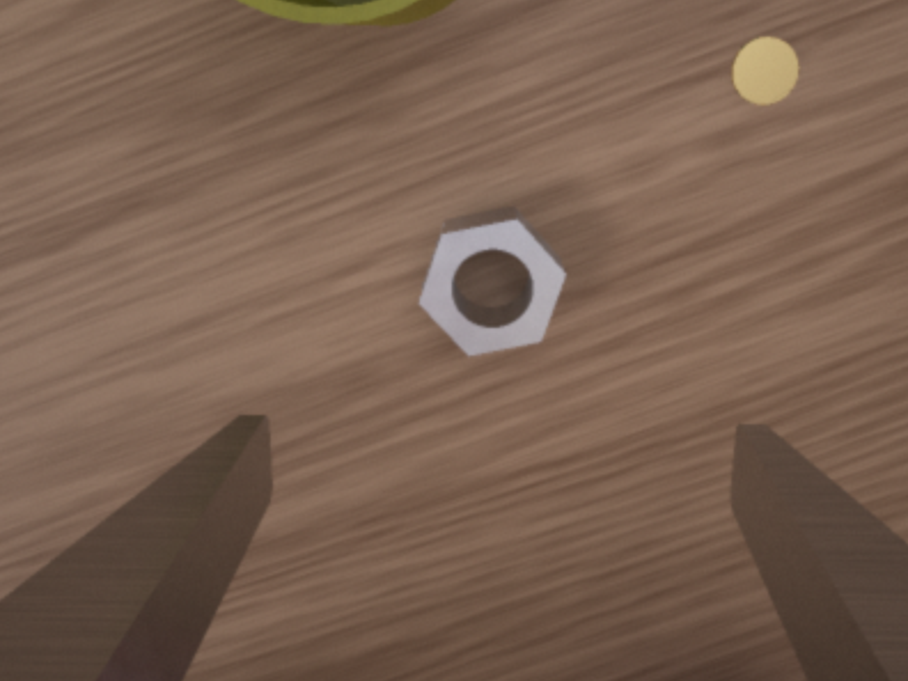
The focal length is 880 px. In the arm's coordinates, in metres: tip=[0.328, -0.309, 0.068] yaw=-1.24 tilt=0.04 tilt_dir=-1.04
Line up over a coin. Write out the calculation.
Coin: pixel (764, 69)
Going straight down, the gripper lands at: (488, 238)
Offset right in the picture ≈ 0.083 m
Offset up in the picture ≈ 0.049 m
Picture right, in the arm's axes = (cos(yaw), sin(yaw)) = (cos(-1.24), sin(-1.24)) = (0.325, -0.946)
Picture up, in the arm's axes = (-sin(yaw), cos(yaw)) = (0.946, 0.325)
Move = offset right × picture right + offset up × picture up = 0.083 × (0.325, -0.946) + 0.049 × (0.946, 0.325) = (0.073, -0.063) m
Target = tip + move = (0.328, -0.309) + (0.073, -0.063) = (0.401, -0.372) m
Length of the move = √(0.073² + (-0.063)²) = 0.096 m
Lined up to begin with (within 0.02 m)? 0.096 ≥ 0.02, so no
